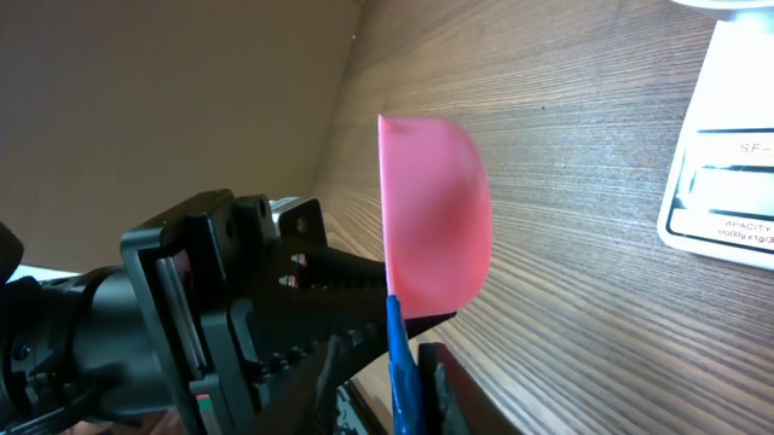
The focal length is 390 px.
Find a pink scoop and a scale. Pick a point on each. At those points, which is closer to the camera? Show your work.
Pink scoop: at (437, 199), depth ≈ 12.0 cm
Scale: at (716, 218), depth ≈ 19.0 cm
Compare the depths: 12.0 < 19.0
Closer: pink scoop
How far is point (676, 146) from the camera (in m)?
0.230
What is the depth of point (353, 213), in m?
0.632
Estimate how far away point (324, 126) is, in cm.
83.7
